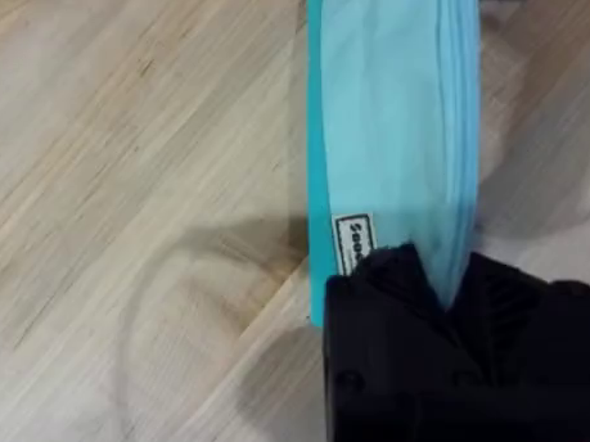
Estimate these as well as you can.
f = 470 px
In this photo, does the small white label at [351, 243] lie less than 31 cm from the point the shot was taken from?
Options: Yes | No
Yes

Camera distance of point [561, 402]?
Options: 10 cm | 6 cm
10 cm

What depth would a depth sensor at the camera report for point [264, 255]?
Options: 56 cm | 27 cm
27 cm

Report the depth value at point [445, 22].
Options: 18 cm | 26 cm | 37 cm
18 cm

Between the small white label at [351, 243] and point [366, 298], what's the distance?
Options: 5 cm | 15 cm | 3 cm | 9 cm
5 cm

What's the camera depth reading for point [517, 355]?
Options: 13 cm | 8 cm | 22 cm
13 cm

How far from the camera would you say point [523, 239] is?
Options: 8 cm | 14 cm | 48 cm | 26 cm
26 cm

